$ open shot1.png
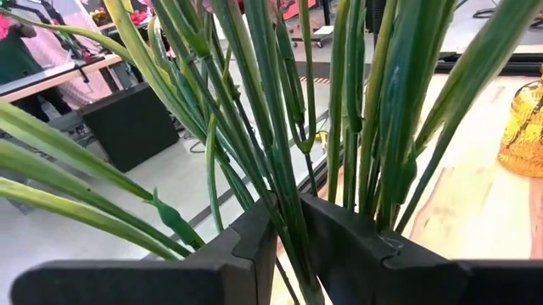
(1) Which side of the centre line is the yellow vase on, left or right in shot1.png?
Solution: right
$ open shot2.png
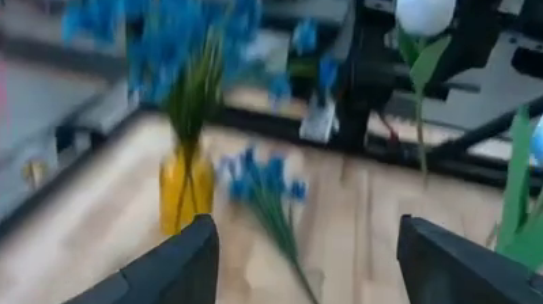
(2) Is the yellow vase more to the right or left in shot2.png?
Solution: left
